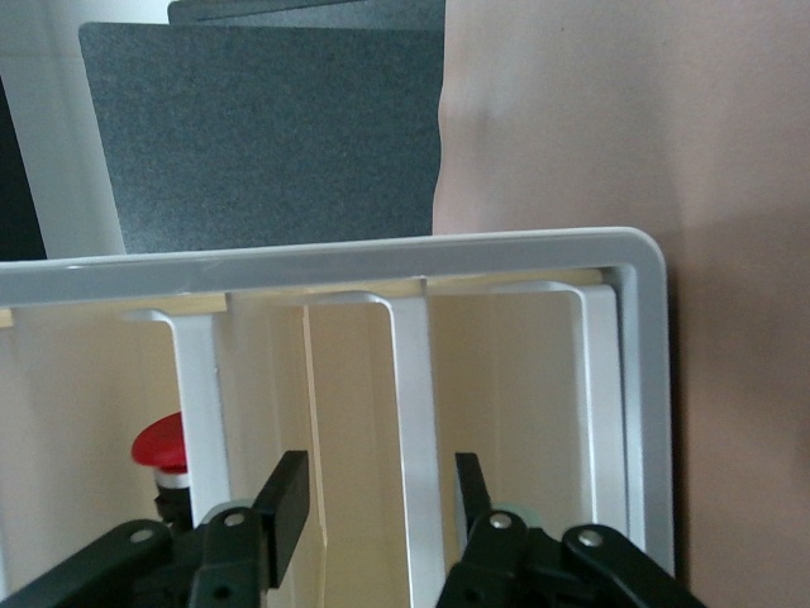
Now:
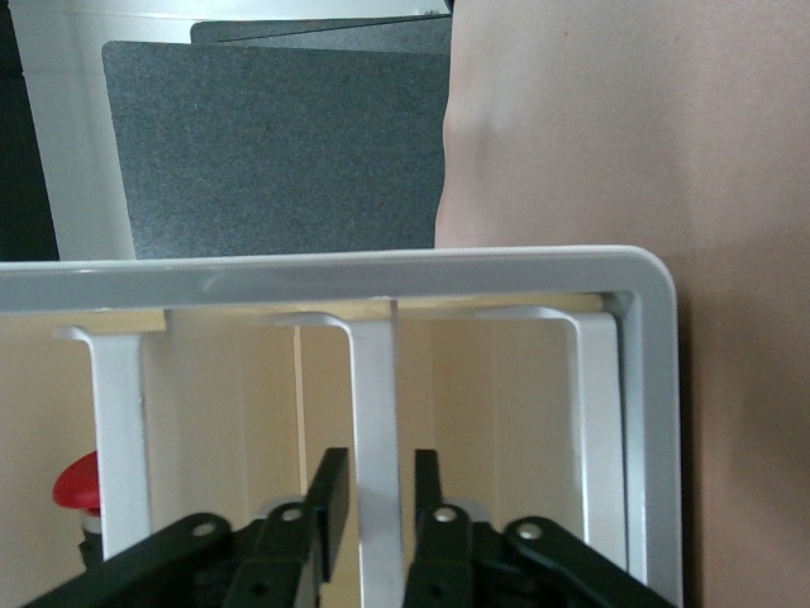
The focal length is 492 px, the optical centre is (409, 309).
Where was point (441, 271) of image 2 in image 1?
[467, 253]
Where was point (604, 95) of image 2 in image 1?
[599, 89]
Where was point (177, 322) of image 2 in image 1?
[236, 303]
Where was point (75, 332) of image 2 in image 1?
[154, 314]
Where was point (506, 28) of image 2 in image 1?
[503, 18]
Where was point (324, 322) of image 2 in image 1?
[366, 299]
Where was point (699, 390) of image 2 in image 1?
[686, 349]
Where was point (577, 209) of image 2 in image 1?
[576, 192]
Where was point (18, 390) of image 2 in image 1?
[83, 370]
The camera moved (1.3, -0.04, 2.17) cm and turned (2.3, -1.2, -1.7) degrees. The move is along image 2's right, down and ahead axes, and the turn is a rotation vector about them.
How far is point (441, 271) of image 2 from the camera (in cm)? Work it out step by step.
In image 1: (467, 253)
Lens distortion: small
Without the rotation = (467, 253) rotated by (-2.3, 1.2, 1.7) degrees = (479, 275)
Shift in x = 479 − 441 = 38 px
Pixels from centre = 479 − 409 = 70 px
Depth = (focal length × move right − pixels from centre × move ahead) ÷ shift = (492 × 1.3 − 70 × 2.17) ÷ 38 = (639.6 − 151.9) ÷ 38 = 487.7 ÷ 38 = 12.8 cm
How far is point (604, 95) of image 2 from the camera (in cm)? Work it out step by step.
In image 1: (599, 89)
Lens distortion: small
Without the rotation = (599, 89) rotated by (-2.3, 1.2, 1.7) degrees = (614, 116)
Shift in y = 116 − 95 = 21 px
Pixels from centre = 116 − 309 = -193 px
Depth = (focal length × move down − pixels from centre × move ahead) ÷ shift = (492 × (-0.04) − (-193) × 2.17) ÷ 21 = (-19.68 − (-418.81)) ÷ 21 = 399.13 ÷ 21 = 19.0 cm
